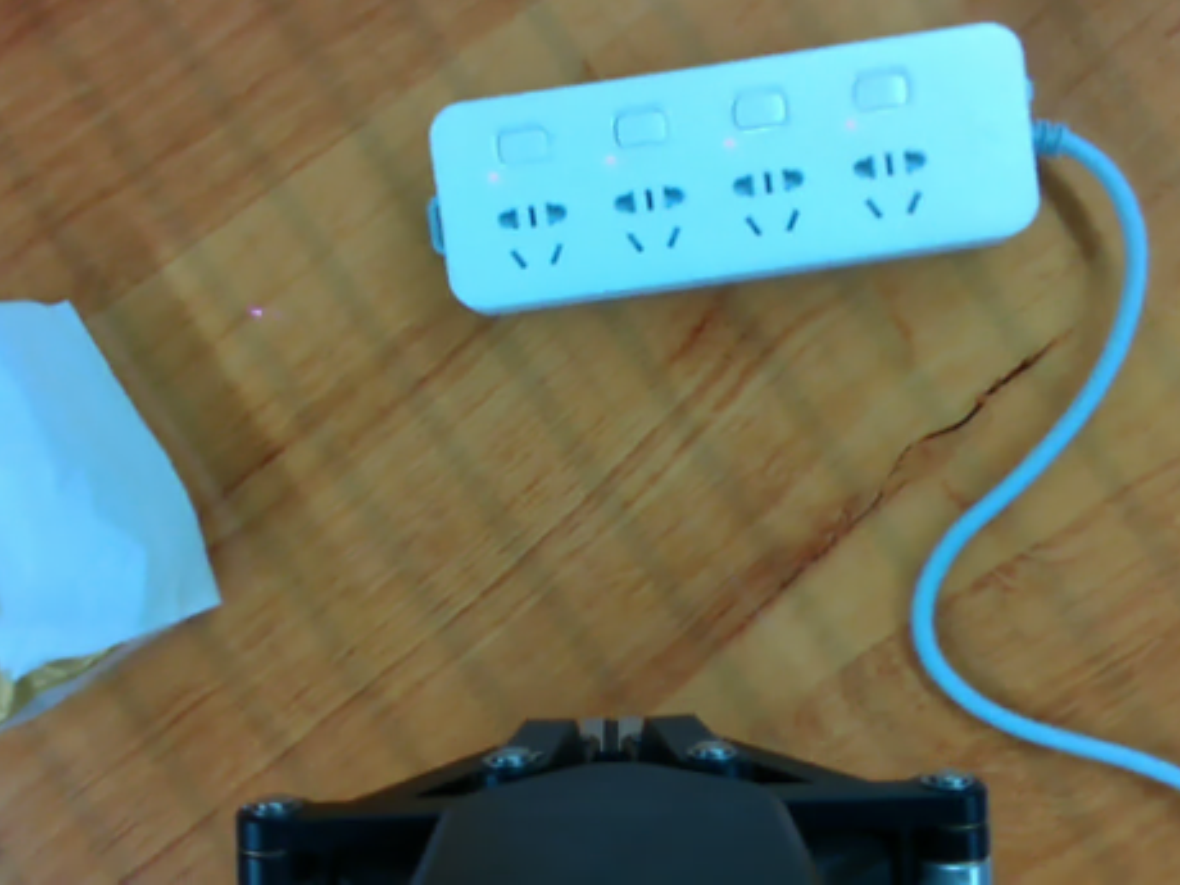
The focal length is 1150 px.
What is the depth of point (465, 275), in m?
0.413
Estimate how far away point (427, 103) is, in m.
0.443
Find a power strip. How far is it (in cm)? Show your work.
Pixel: (801, 162)
Edge pixels: (716, 66), (749, 279)
Size in the image = sqrt((749 - 716)^2 + (279 - 66)^2) = 216 px
Actual size: about 7.5 cm
Distance = focal length * actual size / size in the image = 1150 * 7.5 / 216 = 39.9 cm
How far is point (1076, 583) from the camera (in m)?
0.436
